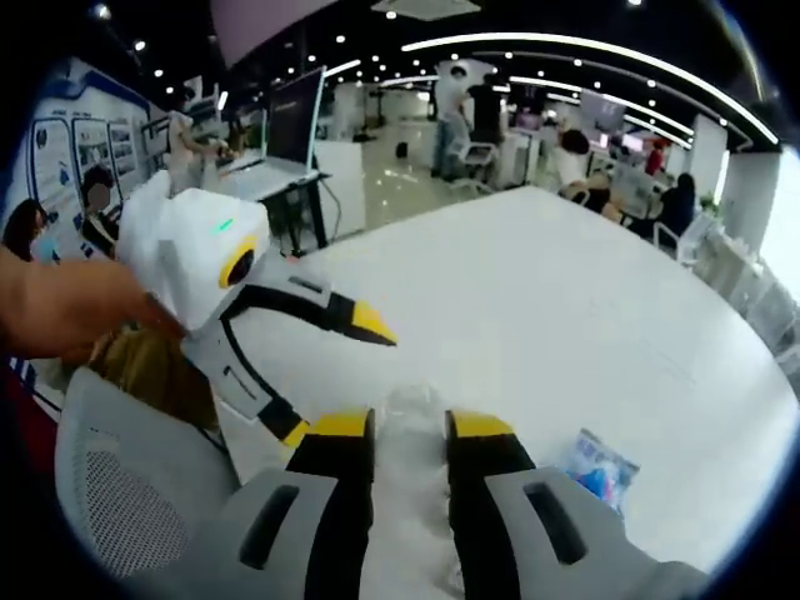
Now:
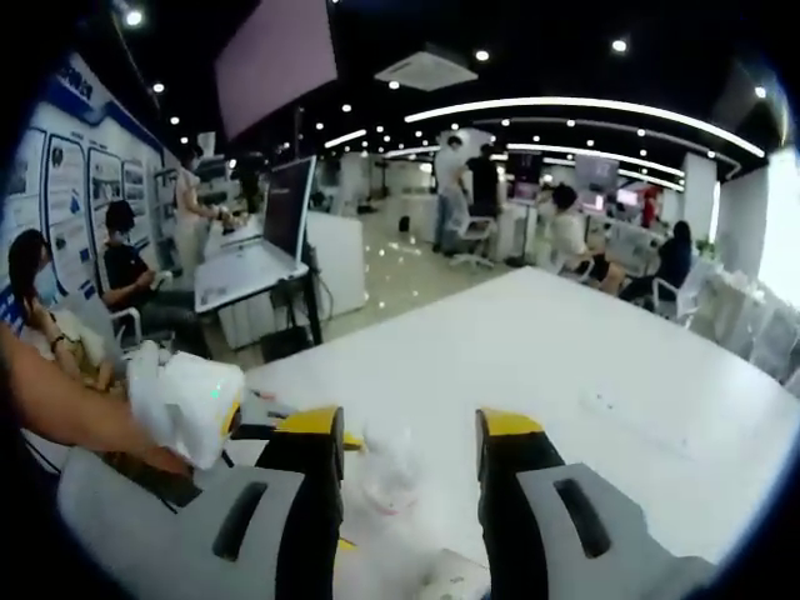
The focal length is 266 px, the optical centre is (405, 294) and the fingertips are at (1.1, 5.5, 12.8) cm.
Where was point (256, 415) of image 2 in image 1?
[277, 276]
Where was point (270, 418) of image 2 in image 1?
[292, 284]
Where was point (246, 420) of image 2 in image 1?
[263, 281]
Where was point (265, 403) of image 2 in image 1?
[289, 264]
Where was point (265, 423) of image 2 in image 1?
[286, 289]
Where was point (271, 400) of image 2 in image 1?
[297, 263]
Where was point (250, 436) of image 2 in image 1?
[266, 305]
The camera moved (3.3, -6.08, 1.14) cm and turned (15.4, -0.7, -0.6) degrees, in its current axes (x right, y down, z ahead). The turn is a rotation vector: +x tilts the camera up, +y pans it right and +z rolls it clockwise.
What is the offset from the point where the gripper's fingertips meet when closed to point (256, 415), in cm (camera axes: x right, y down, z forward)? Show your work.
Match in image 1: (277, 276)
Lens distortion: too large to triangulate
Depth by eye ~ 17.5 cm
Right of the camera ~ -12.1 cm
Down from the camera ~ 9.9 cm
Offset = (right, down, depth) - fingertips = (-12.1, 9.9, 17.5) - (1.1, 5.5, 12.8) = (-13.2, 4.4, 4.7) cm
Between the fingers? no
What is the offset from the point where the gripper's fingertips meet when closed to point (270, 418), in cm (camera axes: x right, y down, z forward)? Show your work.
Match in image 1: (292, 284)
Lens distortion: too large to triangulate
Depth by eye ~ 18.3 cm
Right of the camera ~ -11.2 cm
Down from the camera ~ 10.3 cm
Offset = (right, down, depth) - fingertips = (-11.2, 10.3, 18.3) - (1.1, 5.5, 12.8) = (-12.3, 4.8, 5.5) cm
Between the fingers? no
